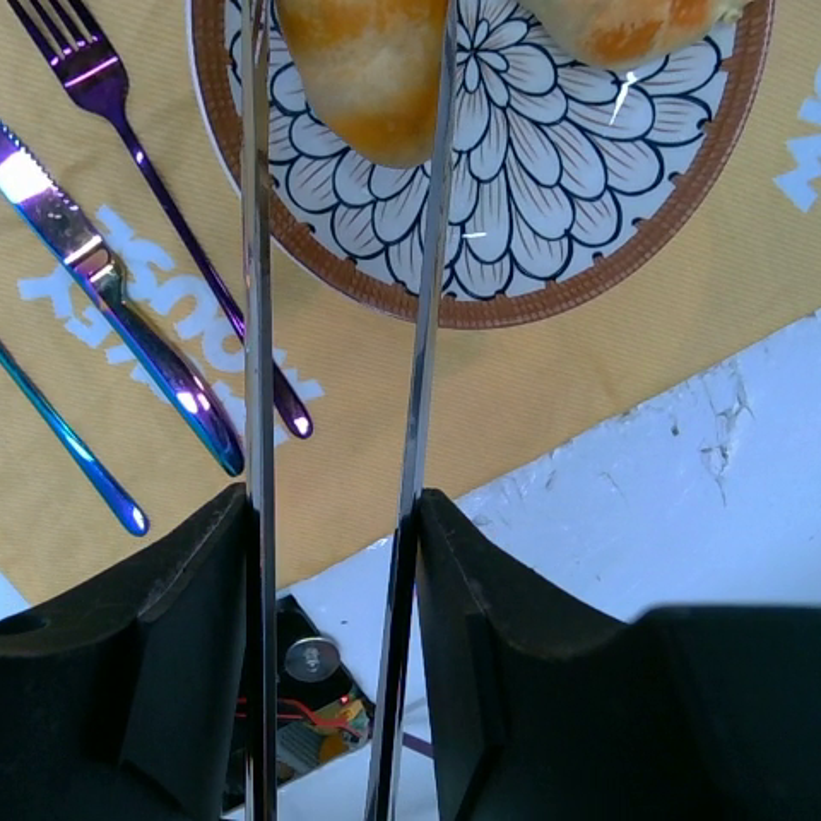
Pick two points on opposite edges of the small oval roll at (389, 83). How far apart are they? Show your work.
Actual size ~ 3.9 cm
Endpoints: (303, 83), (437, 83)
Size in the image = 437 - 303 = 134 px
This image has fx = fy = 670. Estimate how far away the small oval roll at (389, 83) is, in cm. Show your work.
Depth = focal length * actual size / size in the image = 670 * 3.9 / 134 = 19.5 cm
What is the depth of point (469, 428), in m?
0.322
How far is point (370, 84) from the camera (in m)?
0.183
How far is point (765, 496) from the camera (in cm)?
36.0
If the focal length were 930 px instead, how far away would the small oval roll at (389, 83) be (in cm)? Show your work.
Depth = focal length * actual size / size in the image = 930 * 3.9 / 134 = 27.1 cm
